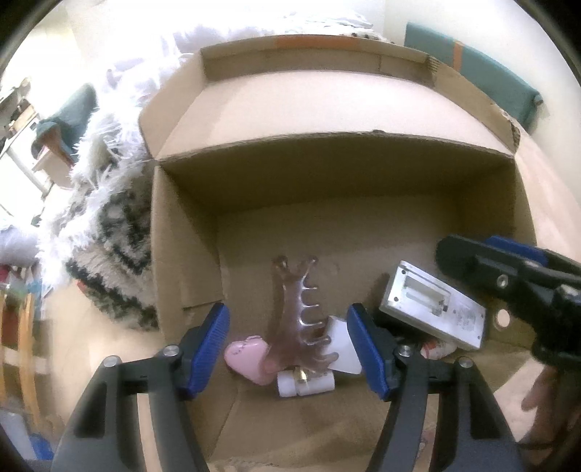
Input: Is the open cardboard box at <189, 254> farther from the camera than the surface at <141, 284>, or is it the other way around? Use a full sentence.
Output: Between the open cardboard box at <189, 254> and the surface at <141, 284>, the greater distance from the camera belongs to the surface at <141, 284>.
Input: Give me the range from the camera to the pink heart-shaped case at <245, 358>. Give it in centimetres. Round it. Use a full sentence.
Output: The depth at the pink heart-shaped case at <245, 358> is 16 cm.
Input: The surface at <112, 200> and the surface at <411, 258>: how much farther off is the second one, in centimetres? Round it. Use a full sentence.
Output: Compared with the surface at <112, 200>, the surface at <411, 258> is farther from the lens by 4 cm.
Input: For this image, is the white tube at <305, 383> less than 31 cm away from the camera?
Output: Yes
Input: Along the viewing direction, how far away is the surface at <187, 133>, in centimetres? Round it. Use a full sentence.
Output: The distance from the camera to the surface at <187, 133> is 11 cm.
Input: Is the surface at <330, 342> more remote from the camera than the surface at <384, 220>?
Output: No
Input: How far away does the surface at <439, 119> sit from the point where this was shot, in centimetres? Round it. Use a full sentence.
Output: From where the picture was taken, the surface at <439, 119> is about 12 cm away.
Input: The pink heart-shaped case at <245, 358> from the white tube at <305, 383>, distance, in centimetres? Round it. Use a full sentence.
Output: The vector from the pink heart-shaped case at <245, 358> to the white tube at <305, 383> has a length of 5 cm.
